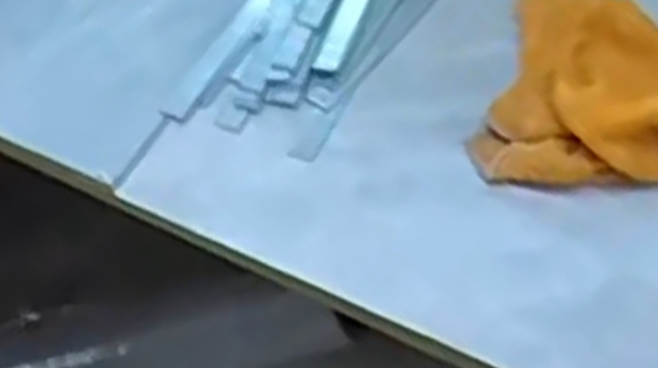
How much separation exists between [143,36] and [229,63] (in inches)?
2.04

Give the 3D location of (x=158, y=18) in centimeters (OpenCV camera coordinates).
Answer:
(-9.2, -8.9, 62.5)

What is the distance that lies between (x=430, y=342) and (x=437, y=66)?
16.3 cm

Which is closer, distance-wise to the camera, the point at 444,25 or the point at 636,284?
the point at 636,284

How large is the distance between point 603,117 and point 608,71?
0.04 m

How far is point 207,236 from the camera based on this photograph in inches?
21.69

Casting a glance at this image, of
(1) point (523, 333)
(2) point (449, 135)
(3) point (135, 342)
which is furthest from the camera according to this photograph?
(3) point (135, 342)

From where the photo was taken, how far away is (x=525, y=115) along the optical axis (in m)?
0.57

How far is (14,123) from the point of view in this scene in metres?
0.59

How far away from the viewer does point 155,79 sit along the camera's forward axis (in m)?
0.60

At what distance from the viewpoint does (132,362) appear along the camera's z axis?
1.11 metres

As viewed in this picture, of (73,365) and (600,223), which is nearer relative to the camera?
(600,223)

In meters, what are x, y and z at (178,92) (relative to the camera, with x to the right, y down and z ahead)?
(-0.077, -0.047, 0.596)

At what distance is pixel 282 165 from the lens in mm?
574

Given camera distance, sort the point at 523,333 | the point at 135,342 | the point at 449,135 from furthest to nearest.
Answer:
the point at 135,342, the point at 449,135, the point at 523,333

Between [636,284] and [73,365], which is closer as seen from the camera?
[636,284]

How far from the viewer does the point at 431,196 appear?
0.56 meters

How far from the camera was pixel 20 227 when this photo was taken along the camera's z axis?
1.13m

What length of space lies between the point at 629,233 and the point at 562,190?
37mm

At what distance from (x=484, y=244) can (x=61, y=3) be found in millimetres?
266

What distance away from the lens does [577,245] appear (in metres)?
0.54

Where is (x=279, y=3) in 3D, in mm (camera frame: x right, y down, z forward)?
(-26, -97, 624)

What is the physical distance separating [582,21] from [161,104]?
0.720 feet
